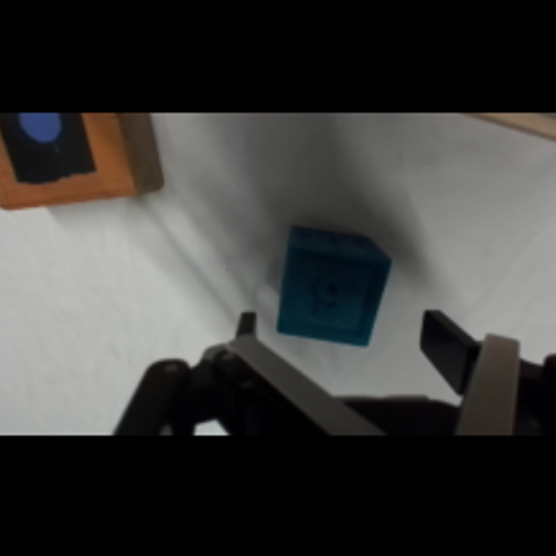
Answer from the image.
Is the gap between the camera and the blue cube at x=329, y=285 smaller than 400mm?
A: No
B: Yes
B
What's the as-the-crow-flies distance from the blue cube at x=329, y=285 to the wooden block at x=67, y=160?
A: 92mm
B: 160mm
B
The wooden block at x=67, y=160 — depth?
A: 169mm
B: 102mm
A
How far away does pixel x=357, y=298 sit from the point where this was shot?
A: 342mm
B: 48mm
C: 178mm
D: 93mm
C
